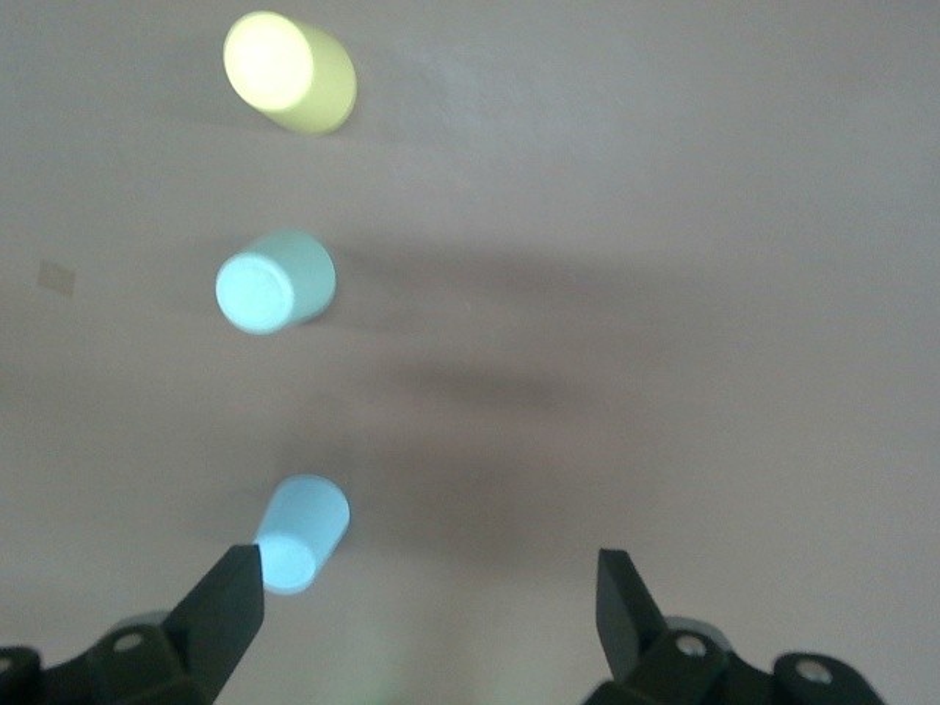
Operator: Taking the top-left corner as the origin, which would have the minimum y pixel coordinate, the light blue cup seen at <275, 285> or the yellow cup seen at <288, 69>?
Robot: the yellow cup
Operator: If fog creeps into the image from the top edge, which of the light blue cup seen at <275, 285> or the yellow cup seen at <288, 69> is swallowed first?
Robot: the yellow cup
